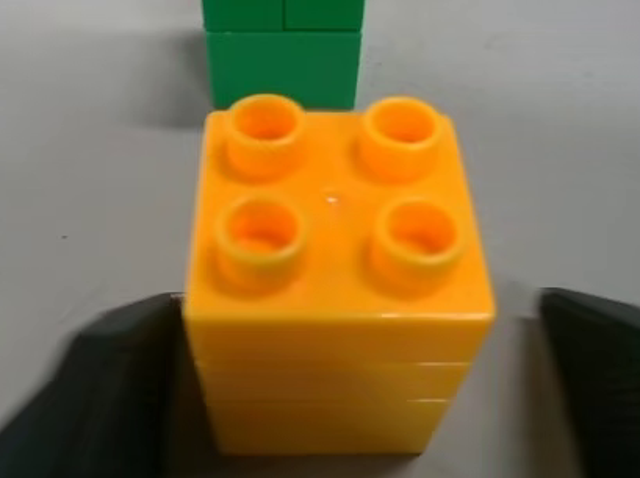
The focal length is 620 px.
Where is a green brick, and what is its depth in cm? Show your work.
Location: (304, 66)
Edge pixels: (210, 70), (357, 70)
Apparent size = 357 - 210 = 147 px
True size ≈ 3.1 cm
Depth = focal length * true size / apparent size = 620 * 3.1 / 147 = 13.1 cm
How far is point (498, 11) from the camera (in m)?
0.164
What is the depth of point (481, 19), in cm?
16.2
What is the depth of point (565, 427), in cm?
9.5
